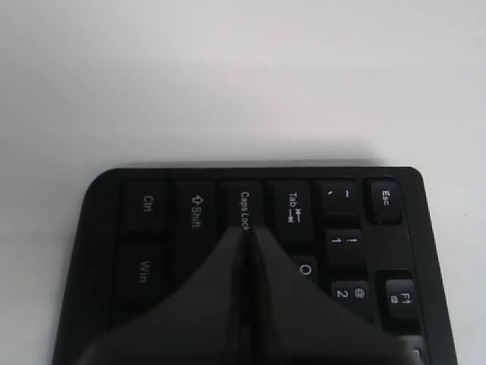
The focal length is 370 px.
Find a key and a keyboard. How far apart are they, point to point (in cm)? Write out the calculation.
Key: at (291, 208), depth ≈ 14.7 cm
Keyboard: at (353, 227), depth ≈ 14.8 cm
Offset across the image ≈ 2.6 cm
Depth offset = 14.8 - 14.7 = 0.1 cm
Total distance = √(offset across the image² + depth offset²) = √(2.6² + 0.1²) = 2.6 cm
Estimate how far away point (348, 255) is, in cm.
14.3
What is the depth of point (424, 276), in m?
0.146
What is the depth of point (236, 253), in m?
0.095
